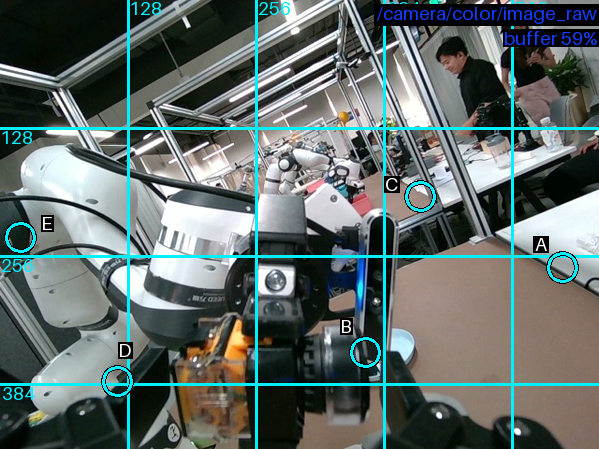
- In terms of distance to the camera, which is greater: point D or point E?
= point D
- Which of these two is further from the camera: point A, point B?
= point A
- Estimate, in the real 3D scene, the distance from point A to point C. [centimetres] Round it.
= 136
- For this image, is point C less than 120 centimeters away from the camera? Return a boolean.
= False
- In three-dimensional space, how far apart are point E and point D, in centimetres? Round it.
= 37
